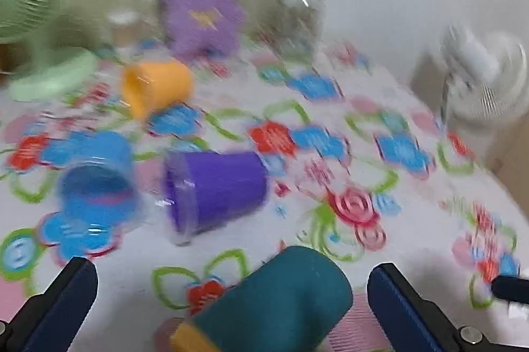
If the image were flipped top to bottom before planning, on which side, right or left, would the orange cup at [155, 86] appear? Left
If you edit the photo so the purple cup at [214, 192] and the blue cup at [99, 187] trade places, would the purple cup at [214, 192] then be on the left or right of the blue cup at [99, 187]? Left
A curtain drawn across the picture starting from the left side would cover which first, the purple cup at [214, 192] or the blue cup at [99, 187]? The blue cup
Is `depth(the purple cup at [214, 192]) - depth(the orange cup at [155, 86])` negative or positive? Negative
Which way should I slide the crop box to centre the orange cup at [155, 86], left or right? Left
